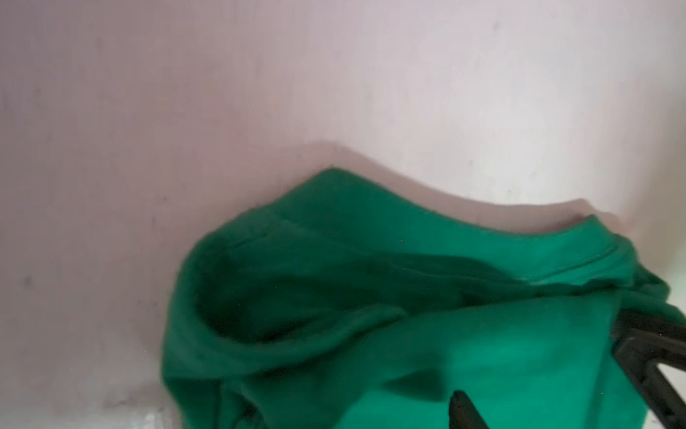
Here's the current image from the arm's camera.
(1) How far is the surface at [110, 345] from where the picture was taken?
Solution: 8.2 cm
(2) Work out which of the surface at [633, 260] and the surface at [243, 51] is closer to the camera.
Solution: the surface at [243, 51]
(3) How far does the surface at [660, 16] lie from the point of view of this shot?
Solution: 13.1 cm
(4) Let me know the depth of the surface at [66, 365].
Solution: 7.9 cm
